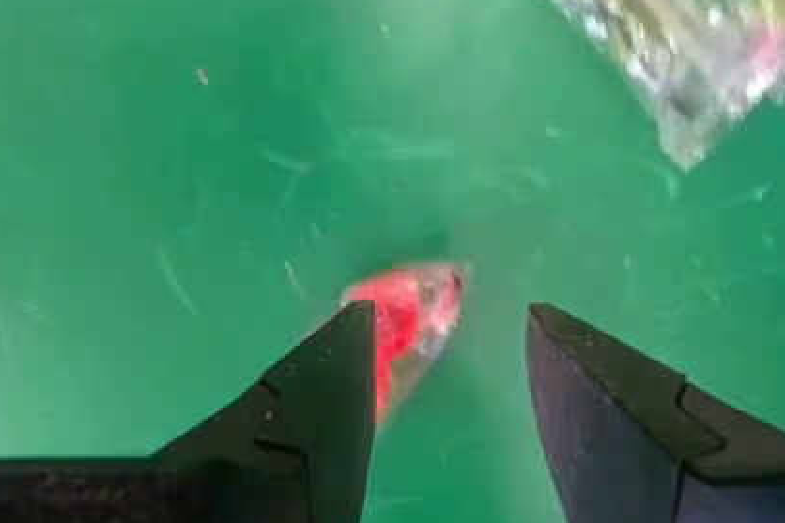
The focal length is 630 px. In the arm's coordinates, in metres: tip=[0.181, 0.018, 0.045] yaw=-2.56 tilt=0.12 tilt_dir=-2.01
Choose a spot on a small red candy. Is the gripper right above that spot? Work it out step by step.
Small red candy: at (403, 316)
Spot straight below the gripper: (416, 237)
Offset right in the image ≈ -0.005 m
Offset up in the image ≈ -0.015 m
Image right, in the arm's axes = (cos(yaw), sin(yaw)) = (cos(-2.56), sin(-2.56)) = (-0.836, -0.549)
Image up, in the arm's axes = (-sin(yaw), cos(yaw)) = (0.549, -0.836)
Move = offset right * image right + offset up * image up = -0.005 * (-0.836, -0.549) + (-0.015) * (0.549, -0.836) = (-0.004, 0.015) m
Goal = tip + move = (0.181, 0.018) + (-0.004, 0.015) = (0.177, 0.033) m
Distance to move = sqrt((-0.004)^2 + 0.015^2) = 0.016 m
Lined up (within 0.02 m)? 0.016 < 0.02, so yes
